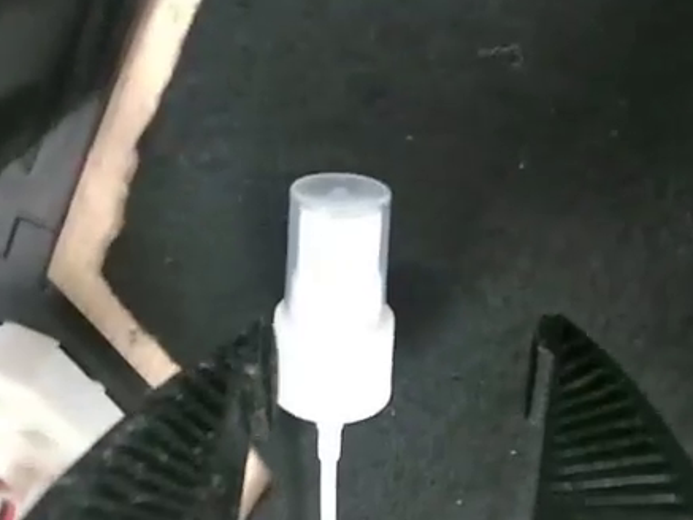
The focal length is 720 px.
From the camera's point of view, which is nearer: the spot at column 370, row 477 or the spot at column 265, row 287? Answer: spot at column 265, row 287
What's the z-distance of the spot at column 113, row 273 from the camera? [centimeters] Answer: 14.2
How far is the spot at column 154, row 73 from me, looking through this camera? [centimeters] Answer: 12.4
Estimate the camera's range to the spot at column 630, row 512. [centimeters] Answer: 8.5
